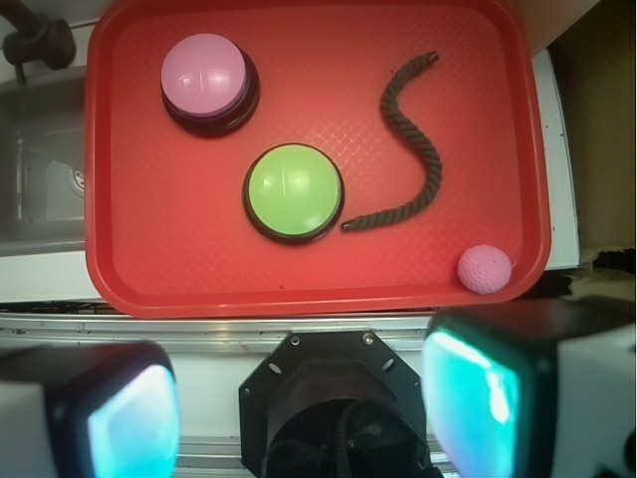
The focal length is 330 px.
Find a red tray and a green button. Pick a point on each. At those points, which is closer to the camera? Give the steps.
Red tray: at (199, 279), depth ≈ 29.5 cm
Green button: at (295, 192), depth ≈ 26.3 cm
Compare the depths: 26.3 < 29.5
Closer: green button
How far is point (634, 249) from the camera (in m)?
0.25
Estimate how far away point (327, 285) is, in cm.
29.2
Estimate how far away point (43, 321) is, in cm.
29.6
